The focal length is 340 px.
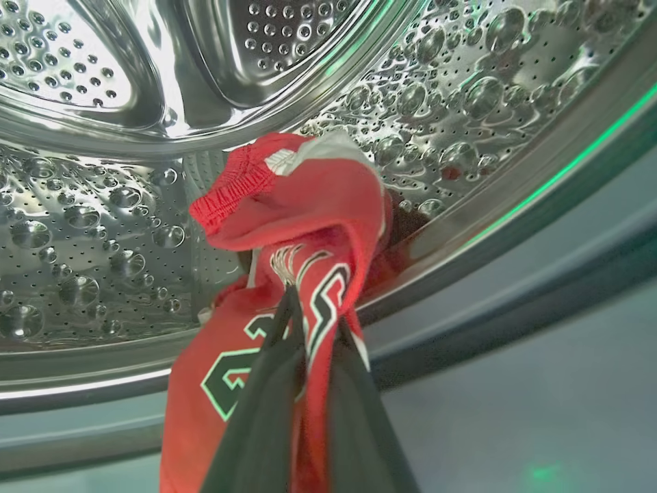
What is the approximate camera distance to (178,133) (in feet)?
1.116

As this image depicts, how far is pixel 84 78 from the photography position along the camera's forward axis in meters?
0.282

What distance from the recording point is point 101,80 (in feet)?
0.945

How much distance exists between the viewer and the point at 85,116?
0.988 ft

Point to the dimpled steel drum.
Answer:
(14, 226)

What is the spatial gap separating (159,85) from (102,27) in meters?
0.060

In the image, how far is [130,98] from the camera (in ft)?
1.009

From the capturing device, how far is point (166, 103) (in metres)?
0.321

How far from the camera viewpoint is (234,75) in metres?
0.326

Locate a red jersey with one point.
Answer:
(300, 205)

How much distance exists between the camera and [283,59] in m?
0.322

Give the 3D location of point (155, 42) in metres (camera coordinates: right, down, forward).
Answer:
(-0.147, -0.174, 0.282)

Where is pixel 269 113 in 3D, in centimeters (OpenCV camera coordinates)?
(-6.0, -13.6, 34.8)
